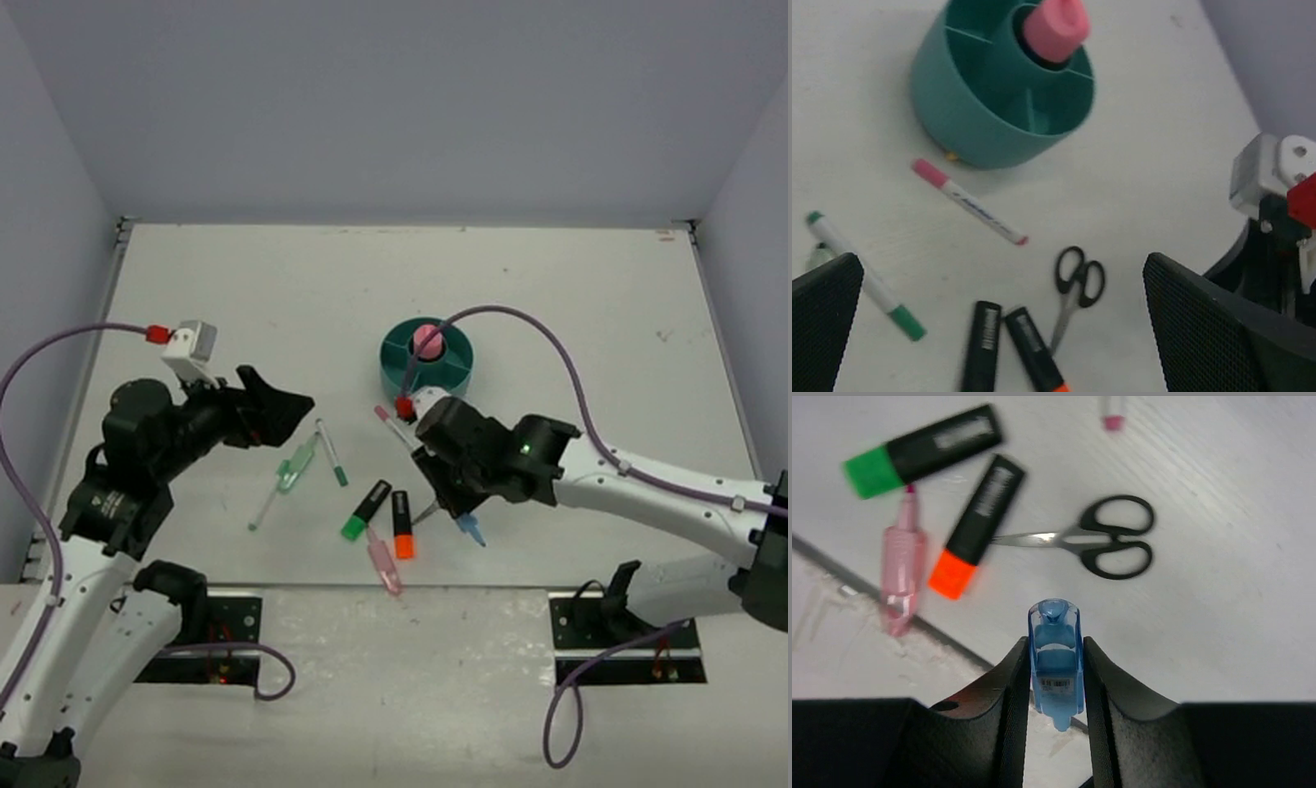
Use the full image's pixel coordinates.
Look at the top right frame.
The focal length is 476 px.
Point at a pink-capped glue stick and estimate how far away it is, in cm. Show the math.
Pixel: (1059, 24)
Edges: (1033, 52), (1081, 2)
Size in the image = √((1081 - 1033)² + (52 - 2)²) = 69 px
Actual size ≈ 4.8 cm
Distance from the camera = focal length × actual size / size in the image = 476 × 4.8 / 69 = 33.1 cm
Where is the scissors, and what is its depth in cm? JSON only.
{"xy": [1078, 279], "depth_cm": 46.2}
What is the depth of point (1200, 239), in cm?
59.1
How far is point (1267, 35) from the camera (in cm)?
76.5
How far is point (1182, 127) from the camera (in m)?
0.648
